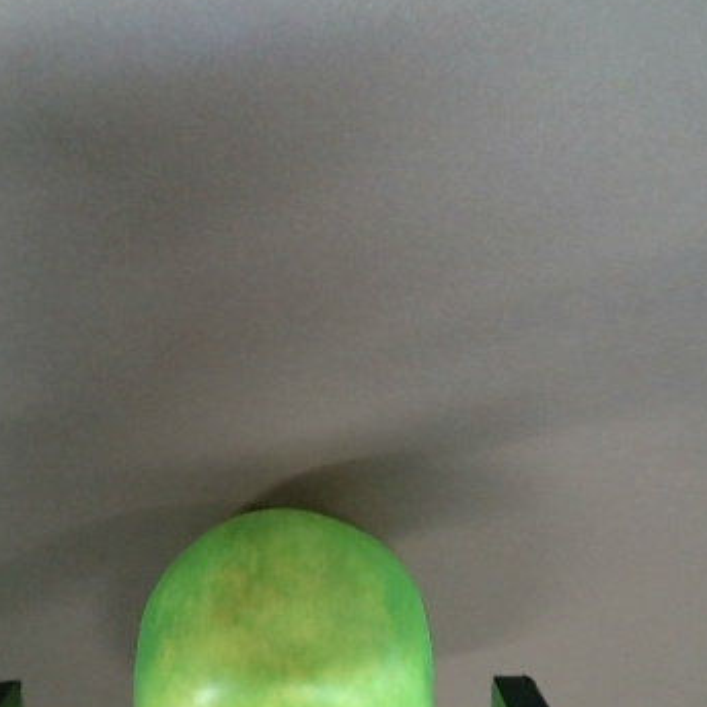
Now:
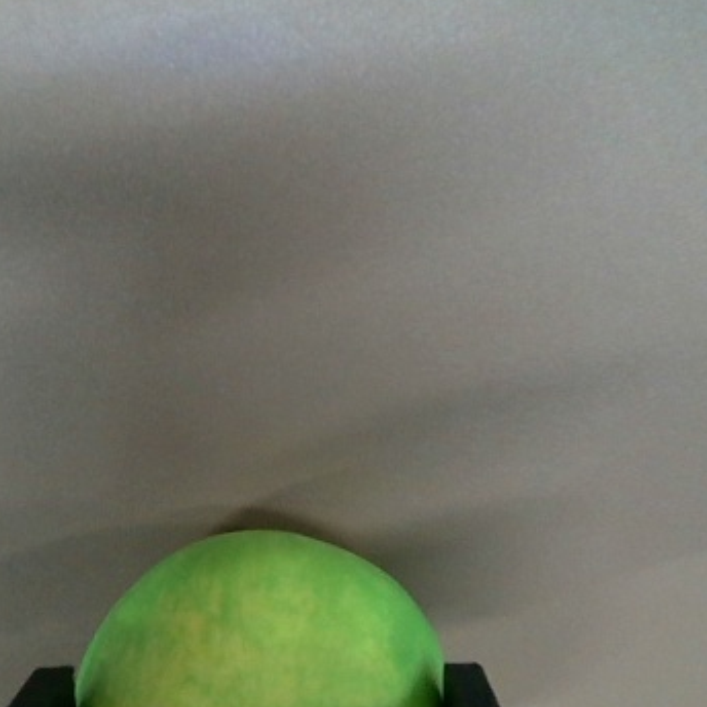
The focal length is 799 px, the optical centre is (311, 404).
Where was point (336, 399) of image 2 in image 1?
[343, 405]
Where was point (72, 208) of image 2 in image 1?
[140, 259]
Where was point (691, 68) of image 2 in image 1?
[623, 157]
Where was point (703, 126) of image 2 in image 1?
[633, 199]
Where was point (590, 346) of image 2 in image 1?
[545, 365]
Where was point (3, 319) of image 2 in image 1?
[81, 343]
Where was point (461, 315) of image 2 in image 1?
[443, 341]
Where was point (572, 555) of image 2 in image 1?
[530, 528]
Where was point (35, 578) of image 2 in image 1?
[99, 544]
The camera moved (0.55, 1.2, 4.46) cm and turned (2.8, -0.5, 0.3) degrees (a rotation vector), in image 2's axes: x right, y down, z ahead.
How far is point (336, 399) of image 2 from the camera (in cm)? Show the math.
In image 1: (343, 405)
Lens distortion: small
Corrected for the turn = (343, 405) rotated by (-2.8, 0.5, -0.3) degrees = (350, 444)
Shift in y = 444 - 399 = 45 px
Pixels from centre = 444 - 404 = 40 px
Depth = (focal length · move down - pixels from centre · move ahead) / shift = (799 · 1.2 - 40 · 4.46) / 45 = (958.8 - 178.4) / 45 = 780.4 / 45 = 17.3 cm
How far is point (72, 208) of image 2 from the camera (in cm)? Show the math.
In image 1: (140, 259)
Lens distortion: small
Corrected for the turn = (140, 259) rotated by (-2.8, 0.5, -0.3) degrees = (148, 300)
Shift in y = 300 - 208 = 92 px
Pixels from centre = 300 - 404 = -104 px
Depth = (focal length · move down - pixels from centre · move ahead) / shift = (799 · 1.2 - (-104) · 4.46) / 92 = (958.8 - (-463.84)) / 92 = 1422.64 / 92 = 15.5 cm
